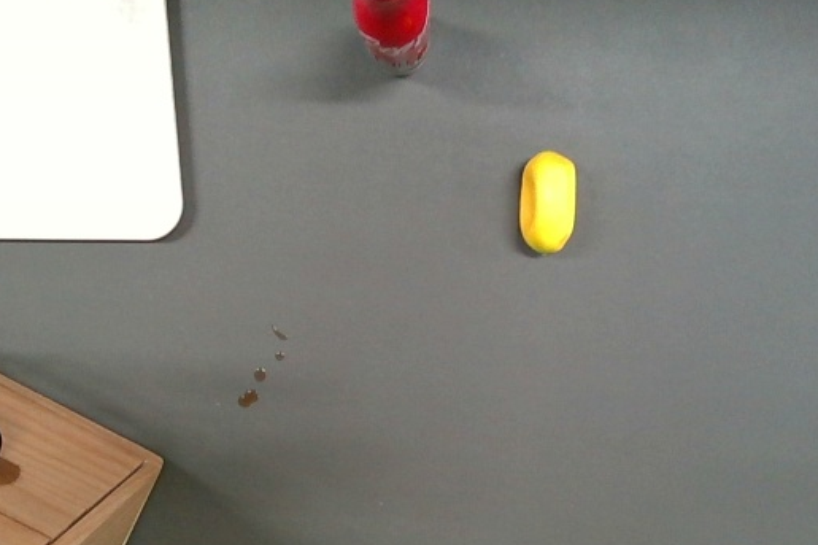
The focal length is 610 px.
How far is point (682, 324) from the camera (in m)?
0.56
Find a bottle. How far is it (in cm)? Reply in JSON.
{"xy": [389, 7], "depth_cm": 36.3}
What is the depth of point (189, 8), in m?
0.51
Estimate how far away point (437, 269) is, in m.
0.56
